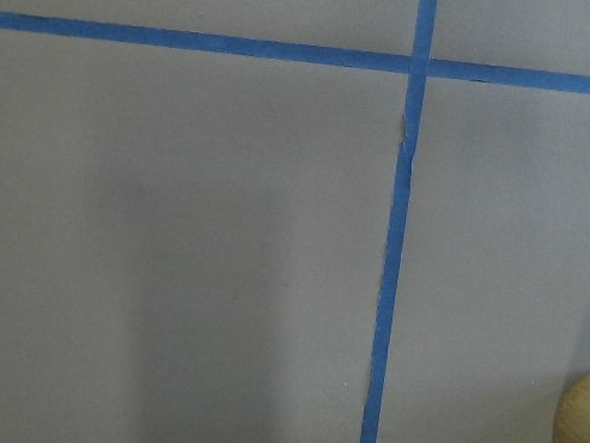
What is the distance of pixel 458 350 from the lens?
33.2cm

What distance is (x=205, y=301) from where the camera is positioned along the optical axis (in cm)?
34.3

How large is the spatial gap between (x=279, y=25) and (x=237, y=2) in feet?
0.09

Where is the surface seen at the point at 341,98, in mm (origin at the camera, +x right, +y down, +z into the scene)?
(28, -72, 327)

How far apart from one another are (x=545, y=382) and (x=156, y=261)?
249 millimetres

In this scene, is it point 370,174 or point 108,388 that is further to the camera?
point 108,388

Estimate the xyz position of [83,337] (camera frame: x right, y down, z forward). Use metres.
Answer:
(-0.132, 0.072, 0.350)

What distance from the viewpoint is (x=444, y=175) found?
1.068 feet

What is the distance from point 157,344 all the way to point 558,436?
9.86 inches

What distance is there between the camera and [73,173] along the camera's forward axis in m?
0.34

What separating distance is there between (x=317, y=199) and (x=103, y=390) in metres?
0.18

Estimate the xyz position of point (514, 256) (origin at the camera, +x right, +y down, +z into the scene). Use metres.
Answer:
(0.131, 0.021, 0.325)

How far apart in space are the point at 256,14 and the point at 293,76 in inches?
1.62

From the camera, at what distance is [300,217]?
334mm

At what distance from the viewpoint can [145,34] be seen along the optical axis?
1.097 feet

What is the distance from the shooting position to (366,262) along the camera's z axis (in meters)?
0.33

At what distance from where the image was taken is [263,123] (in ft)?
1.09

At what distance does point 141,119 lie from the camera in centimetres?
33.8

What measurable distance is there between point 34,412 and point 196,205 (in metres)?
0.17

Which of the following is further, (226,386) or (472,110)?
(226,386)
